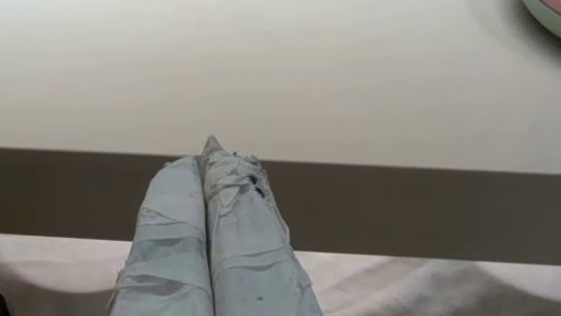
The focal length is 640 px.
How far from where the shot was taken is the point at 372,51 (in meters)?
0.51

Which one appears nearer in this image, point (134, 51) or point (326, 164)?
point (326, 164)

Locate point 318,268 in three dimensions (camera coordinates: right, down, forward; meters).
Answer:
(0.040, 0.125, 0.727)

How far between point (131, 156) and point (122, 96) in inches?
2.38

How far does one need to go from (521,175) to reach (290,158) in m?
0.14

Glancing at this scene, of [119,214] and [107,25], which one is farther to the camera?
[107,25]

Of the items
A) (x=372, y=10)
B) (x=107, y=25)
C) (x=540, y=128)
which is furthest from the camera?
(x=372, y=10)

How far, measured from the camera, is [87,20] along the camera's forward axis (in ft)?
1.66

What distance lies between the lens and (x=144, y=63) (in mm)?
468

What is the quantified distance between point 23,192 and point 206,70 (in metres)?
0.16

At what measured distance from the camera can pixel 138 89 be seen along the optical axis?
0.44 meters

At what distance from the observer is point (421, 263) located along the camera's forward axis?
71.9 cm

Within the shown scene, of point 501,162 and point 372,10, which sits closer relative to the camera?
point 501,162

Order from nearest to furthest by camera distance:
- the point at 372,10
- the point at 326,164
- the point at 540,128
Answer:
the point at 326,164 < the point at 540,128 < the point at 372,10

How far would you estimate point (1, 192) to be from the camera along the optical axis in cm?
41.1

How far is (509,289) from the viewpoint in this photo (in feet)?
2.27

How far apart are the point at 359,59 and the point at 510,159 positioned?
0.13 meters

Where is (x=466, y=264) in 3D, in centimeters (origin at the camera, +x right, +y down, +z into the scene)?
(18.8, 11.3, 70.2)

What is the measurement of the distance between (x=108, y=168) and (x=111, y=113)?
0.04m

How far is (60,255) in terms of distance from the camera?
0.67 m

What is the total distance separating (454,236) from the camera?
46.1 centimetres

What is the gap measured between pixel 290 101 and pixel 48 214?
187 millimetres

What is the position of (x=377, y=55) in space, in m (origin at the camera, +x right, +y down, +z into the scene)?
(0.068, -0.075, 0.504)
